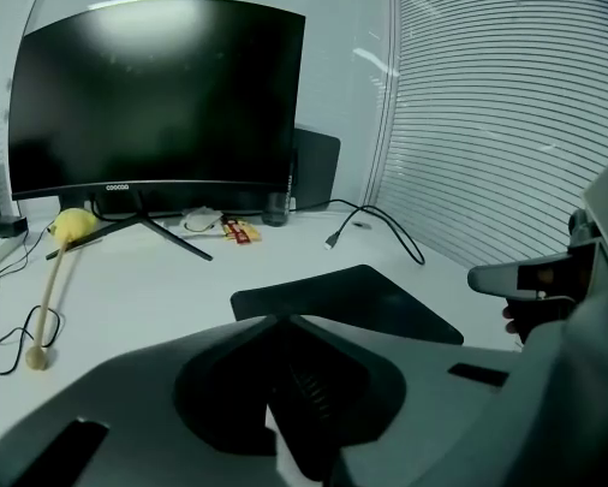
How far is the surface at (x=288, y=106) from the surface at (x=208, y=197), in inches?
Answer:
about 10.5 in
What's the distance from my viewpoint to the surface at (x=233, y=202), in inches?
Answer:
about 16.6 in
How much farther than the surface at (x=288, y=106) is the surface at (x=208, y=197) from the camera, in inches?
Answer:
about 4.5 in
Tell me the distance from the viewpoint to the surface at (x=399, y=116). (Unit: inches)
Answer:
about 21.3 in
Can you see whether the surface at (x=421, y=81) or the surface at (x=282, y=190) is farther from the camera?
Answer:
the surface at (x=421, y=81)
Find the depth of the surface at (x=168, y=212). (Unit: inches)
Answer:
about 13.7 in
